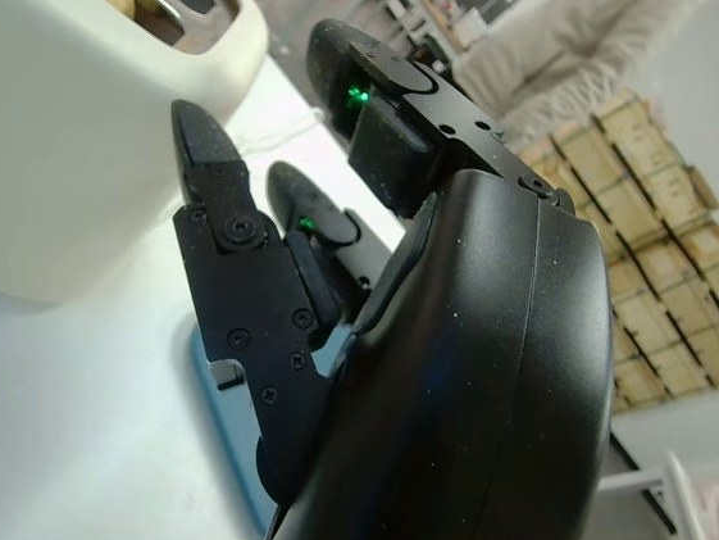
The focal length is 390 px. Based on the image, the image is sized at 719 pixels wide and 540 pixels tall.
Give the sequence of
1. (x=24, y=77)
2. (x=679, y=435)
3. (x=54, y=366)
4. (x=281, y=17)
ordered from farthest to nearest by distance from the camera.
(x=679, y=435) > (x=281, y=17) > (x=54, y=366) > (x=24, y=77)

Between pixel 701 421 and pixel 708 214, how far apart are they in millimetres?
1539

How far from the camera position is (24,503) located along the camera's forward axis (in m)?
0.152

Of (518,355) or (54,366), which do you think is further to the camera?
(54,366)

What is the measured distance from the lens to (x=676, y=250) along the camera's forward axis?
251.1 cm

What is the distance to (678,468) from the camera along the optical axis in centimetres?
123.9

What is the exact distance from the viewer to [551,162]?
2.617m

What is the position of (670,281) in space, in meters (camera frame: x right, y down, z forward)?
(2.010, 0.073, 2.588)

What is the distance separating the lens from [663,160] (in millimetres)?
2328

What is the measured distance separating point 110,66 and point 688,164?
298.8cm

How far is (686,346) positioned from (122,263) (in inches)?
135.48

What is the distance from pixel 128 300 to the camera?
0.727 feet

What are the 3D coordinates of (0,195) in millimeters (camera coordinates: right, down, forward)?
(-132, -27, 133)

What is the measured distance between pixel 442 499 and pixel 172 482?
19.8cm

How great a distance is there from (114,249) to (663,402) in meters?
3.744

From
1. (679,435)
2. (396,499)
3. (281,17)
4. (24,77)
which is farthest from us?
(679,435)

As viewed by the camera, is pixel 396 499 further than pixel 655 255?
No

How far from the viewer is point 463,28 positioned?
106.50 inches

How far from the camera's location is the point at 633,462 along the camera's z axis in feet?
10.576

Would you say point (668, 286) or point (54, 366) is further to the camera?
point (668, 286)

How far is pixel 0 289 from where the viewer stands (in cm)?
17.0

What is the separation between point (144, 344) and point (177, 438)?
55 mm

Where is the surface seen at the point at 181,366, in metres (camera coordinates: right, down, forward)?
(-0.106, 0.057, 0.226)
